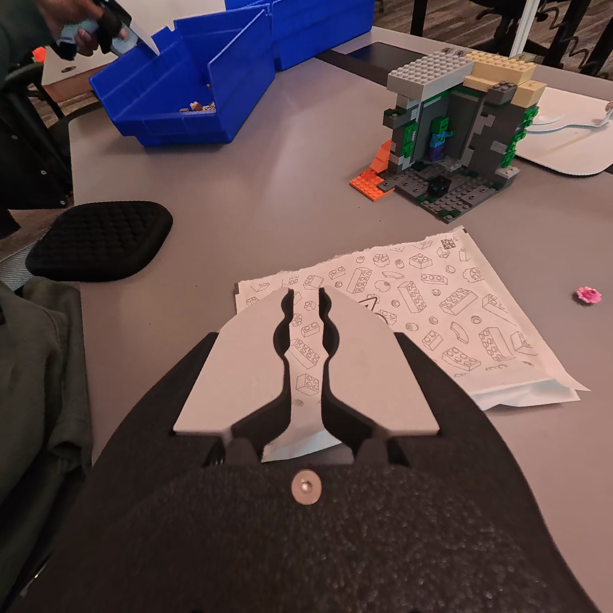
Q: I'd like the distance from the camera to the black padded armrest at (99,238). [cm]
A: 31.8 centimetres
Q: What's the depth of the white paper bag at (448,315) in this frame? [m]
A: 0.210 metres
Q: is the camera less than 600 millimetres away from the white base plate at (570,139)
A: yep
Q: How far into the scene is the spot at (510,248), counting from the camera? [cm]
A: 24.4 centimetres
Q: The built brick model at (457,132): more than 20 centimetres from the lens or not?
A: yep
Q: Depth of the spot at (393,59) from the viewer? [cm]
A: 51.6 centimetres
